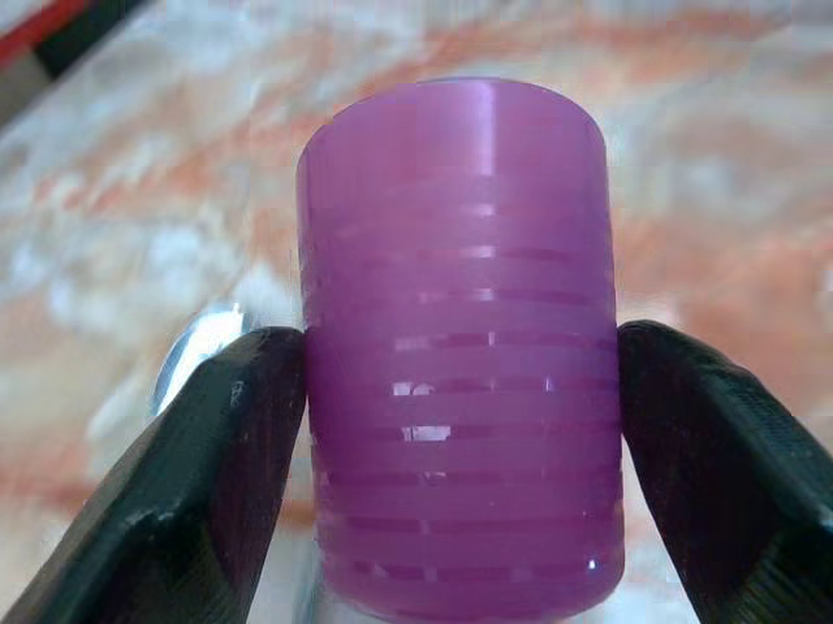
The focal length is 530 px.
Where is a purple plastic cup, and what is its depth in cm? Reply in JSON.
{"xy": [458, 259], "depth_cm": 8.3}
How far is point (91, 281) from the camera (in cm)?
24.8
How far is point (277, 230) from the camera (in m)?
0.261
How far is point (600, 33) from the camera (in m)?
0.378
